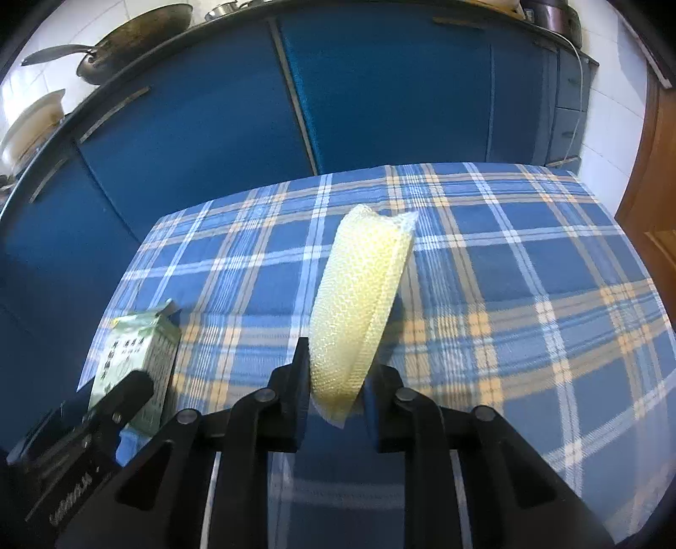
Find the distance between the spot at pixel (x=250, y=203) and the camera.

~25.9 cm

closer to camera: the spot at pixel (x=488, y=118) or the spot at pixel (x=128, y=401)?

the spot at pixel (x=128, y=401)

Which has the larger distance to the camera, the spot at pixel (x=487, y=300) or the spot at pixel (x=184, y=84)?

the spot at pixel (x=184, y=84)

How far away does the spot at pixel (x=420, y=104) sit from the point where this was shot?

~40.8 cm

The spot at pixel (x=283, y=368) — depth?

~9.5 cm

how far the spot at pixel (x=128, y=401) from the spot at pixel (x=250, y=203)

~22.3 cm

